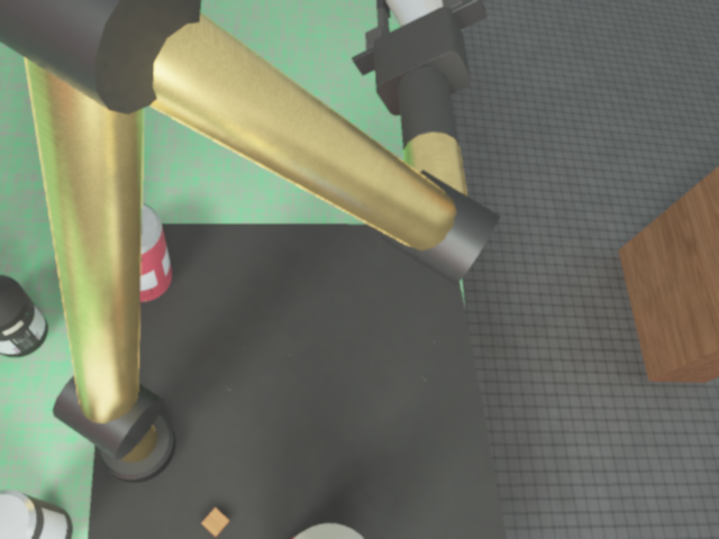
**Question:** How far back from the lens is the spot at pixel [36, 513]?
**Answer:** Around 0.494 m.

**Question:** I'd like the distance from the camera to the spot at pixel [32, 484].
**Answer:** Close to 0.616 m.

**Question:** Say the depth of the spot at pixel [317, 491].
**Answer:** Close to 0.659 m.

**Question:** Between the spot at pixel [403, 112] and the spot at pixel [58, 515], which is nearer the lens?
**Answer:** Closer: the spot at pixel [403, 112]

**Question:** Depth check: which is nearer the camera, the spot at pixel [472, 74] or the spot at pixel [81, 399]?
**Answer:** The spot at pixel [81, 399] is in front.

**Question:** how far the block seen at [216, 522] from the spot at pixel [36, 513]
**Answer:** roughly 0.174 m

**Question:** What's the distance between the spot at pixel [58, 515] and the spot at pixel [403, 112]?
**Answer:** roughly 0.467 m

